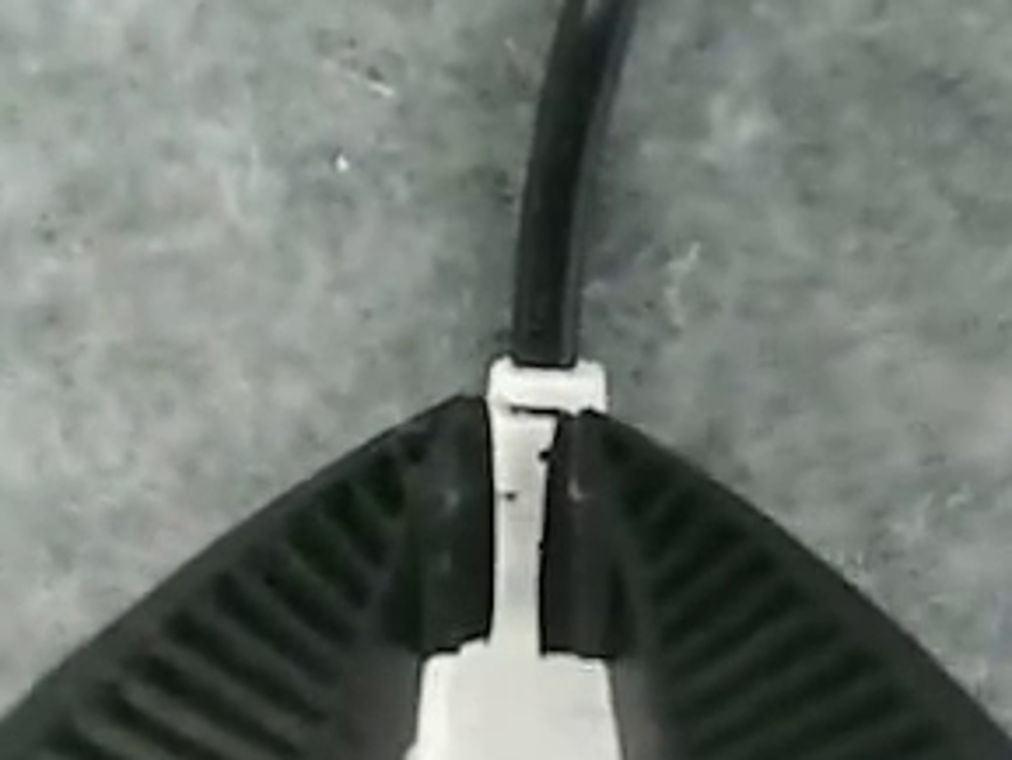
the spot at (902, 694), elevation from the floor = 1.6 inches.
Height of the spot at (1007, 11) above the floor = 0.0 inches.
